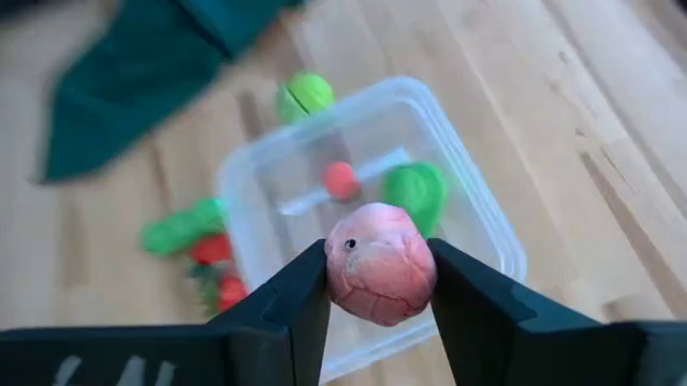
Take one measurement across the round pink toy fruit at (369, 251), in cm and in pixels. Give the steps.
True size ≈ 3.2 cm
Opposite edges: (350, 213), (403, 320)
Apparent size = √((403 − 350)² + (320 − 213)²) = 119 px
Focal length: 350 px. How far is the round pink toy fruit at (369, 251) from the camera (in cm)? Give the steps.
Depth = focal length × true size ÷ apparent size = 350 × 3.2 ÷ 119 = 9.4 cm
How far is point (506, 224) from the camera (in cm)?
21.4
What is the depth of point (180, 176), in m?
0.328
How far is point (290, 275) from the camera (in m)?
0.079
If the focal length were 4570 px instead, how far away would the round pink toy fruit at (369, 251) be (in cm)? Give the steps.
Depth = focal length × true size ÷ apparent size = 4570 × 3.2 ÷ 119 = 122.9 cm
